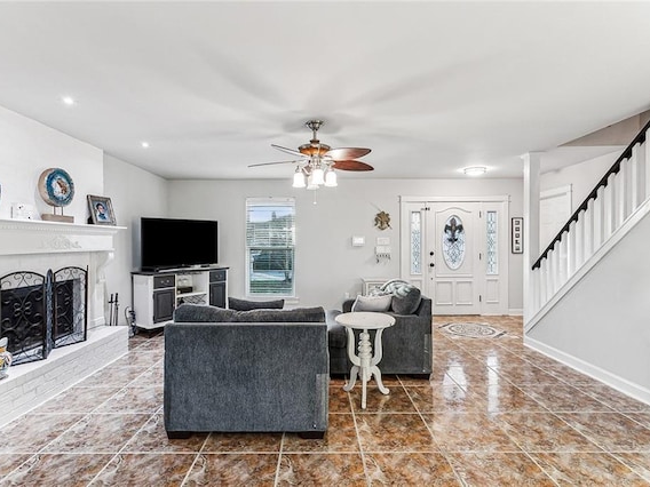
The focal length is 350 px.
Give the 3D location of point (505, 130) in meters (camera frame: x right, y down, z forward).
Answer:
(1.95, -1.22, 3.80)

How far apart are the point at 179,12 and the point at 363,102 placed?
5.21 feet

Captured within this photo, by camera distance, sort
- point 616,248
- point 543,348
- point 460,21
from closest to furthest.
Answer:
point 460,21
point 616,248
point 543,348

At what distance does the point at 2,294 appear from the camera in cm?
293

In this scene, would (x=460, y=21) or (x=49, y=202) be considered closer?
(x=460, y=21)

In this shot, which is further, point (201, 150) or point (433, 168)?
point (433, 168)

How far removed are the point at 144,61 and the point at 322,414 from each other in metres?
2.66

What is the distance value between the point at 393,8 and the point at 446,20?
32cm

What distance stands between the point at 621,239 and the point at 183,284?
220 inches

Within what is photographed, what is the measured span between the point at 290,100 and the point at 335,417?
8.54 feet

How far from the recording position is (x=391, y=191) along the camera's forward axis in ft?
21.4

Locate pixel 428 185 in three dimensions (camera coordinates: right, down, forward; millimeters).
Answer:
(1930, -1078, 6531)

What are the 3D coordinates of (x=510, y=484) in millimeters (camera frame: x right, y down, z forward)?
(1063, 1379, 2008)

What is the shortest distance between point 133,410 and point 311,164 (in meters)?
2.65

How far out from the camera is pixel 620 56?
2.30m

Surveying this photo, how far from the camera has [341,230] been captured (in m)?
6.50

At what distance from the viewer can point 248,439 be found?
244cm

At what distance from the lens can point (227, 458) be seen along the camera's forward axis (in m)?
2.23

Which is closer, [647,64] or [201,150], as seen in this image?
[647,64]

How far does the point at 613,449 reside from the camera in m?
2.34

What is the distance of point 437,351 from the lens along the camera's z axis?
14.6 feet

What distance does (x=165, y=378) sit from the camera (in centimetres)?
240

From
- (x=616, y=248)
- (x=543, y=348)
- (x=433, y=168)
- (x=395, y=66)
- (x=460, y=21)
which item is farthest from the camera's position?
(x=433, y=168)
